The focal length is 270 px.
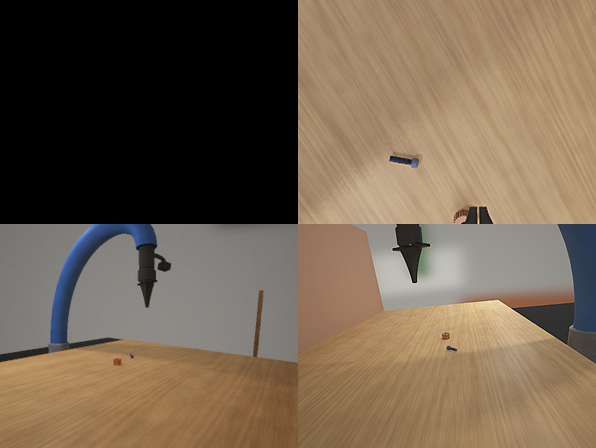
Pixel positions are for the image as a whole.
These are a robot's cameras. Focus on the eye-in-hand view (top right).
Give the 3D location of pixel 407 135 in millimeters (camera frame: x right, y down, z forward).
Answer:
(-47, 30, 330)

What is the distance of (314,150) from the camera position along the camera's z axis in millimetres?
338

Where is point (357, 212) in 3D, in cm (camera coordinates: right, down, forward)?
(-11.3, 13.1, 34.3)

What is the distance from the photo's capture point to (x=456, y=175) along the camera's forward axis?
332mm

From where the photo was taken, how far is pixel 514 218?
1.092ft

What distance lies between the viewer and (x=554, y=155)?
1.059ft

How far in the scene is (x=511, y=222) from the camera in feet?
1.09

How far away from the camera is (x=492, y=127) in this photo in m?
0.32

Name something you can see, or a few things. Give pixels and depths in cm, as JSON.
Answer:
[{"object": "gear", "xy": [458, 220], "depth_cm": 31.9}, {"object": "bolt", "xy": [404, 160], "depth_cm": 32.4}]

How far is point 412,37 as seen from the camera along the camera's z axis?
1.049ft

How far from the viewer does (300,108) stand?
0.33 m
